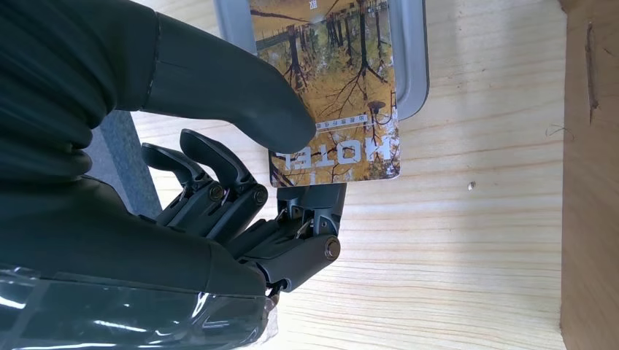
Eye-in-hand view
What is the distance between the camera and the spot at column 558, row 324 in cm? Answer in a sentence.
The spot at column 558, row 324 sits about 13.5 cm away.

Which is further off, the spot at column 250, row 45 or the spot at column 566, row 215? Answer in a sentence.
It's the spot at column 250, row 45.

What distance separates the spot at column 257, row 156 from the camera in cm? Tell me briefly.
17.5 cm or so.

